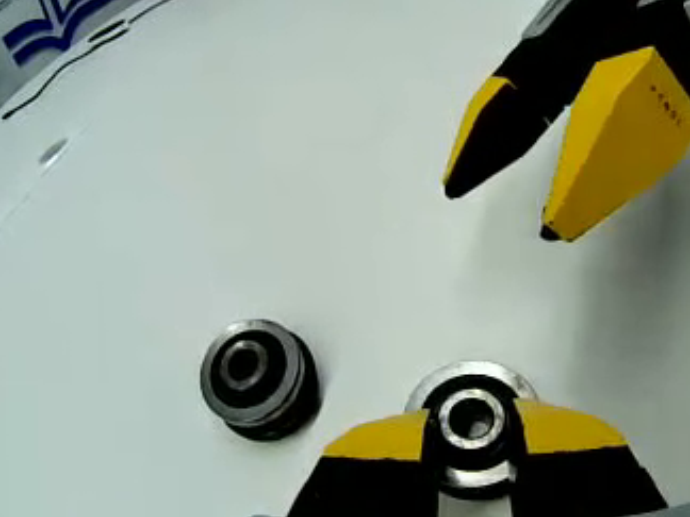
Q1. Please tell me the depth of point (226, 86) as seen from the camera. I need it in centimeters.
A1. ~37.1 cm

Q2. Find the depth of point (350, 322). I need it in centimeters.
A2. ~18.0 cm

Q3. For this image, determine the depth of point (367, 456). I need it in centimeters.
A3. ~8.8 cm

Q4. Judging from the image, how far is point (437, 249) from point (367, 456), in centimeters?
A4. ~11.8 cm

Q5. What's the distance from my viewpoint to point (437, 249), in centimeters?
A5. ~19.0 cm

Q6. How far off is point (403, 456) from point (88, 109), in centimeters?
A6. ~54.3 cm

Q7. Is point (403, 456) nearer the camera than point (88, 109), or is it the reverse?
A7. point (403, 456)

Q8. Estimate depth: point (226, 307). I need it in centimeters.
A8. ~20.4 cm

